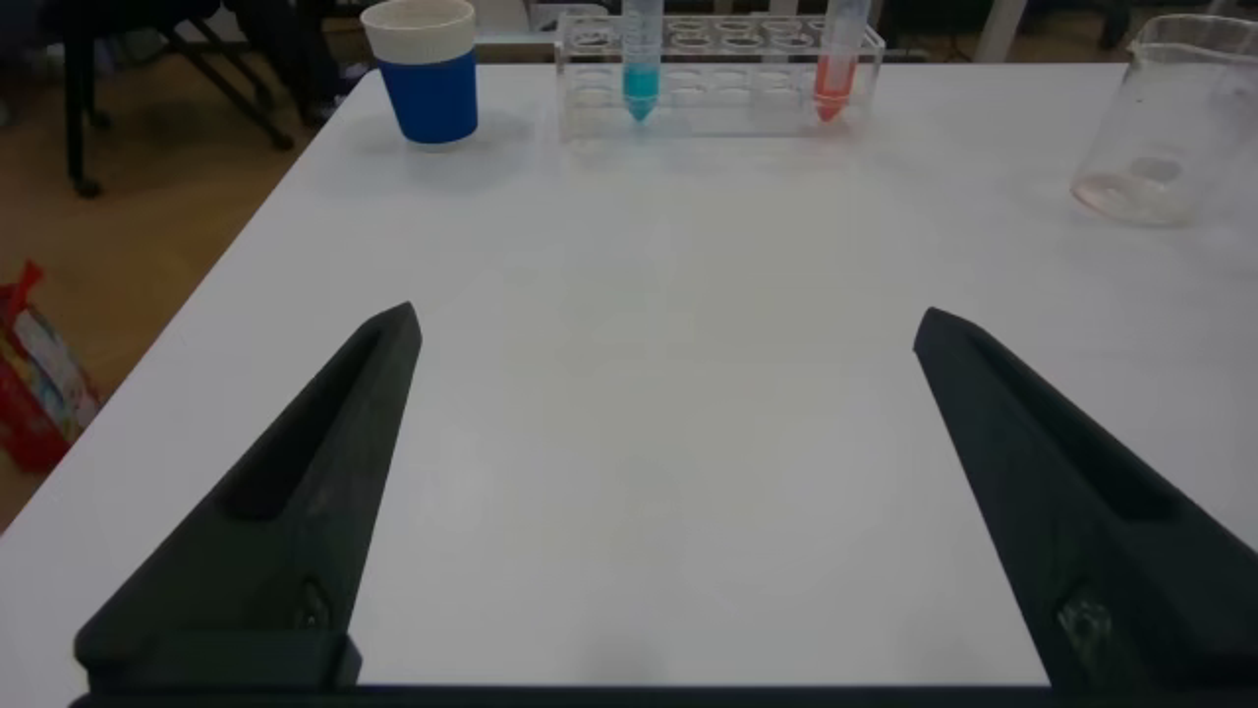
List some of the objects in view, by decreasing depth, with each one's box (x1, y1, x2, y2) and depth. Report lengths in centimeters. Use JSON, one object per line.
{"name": "clear plastic tube rack", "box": [556, 14, 885, 140], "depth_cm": 57.7}
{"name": "tube with red liquid", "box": [814, 0, 871, 122], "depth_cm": 44.8}
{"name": "tube with blue liquid", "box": [621, 0, 664, 122], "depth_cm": 44.4}
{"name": "blue and white cup", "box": [360, 0, 478, 146], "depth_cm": 42.5}
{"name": "glass beaker", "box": [1071, 14, 1258, 226], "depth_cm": 36.0}

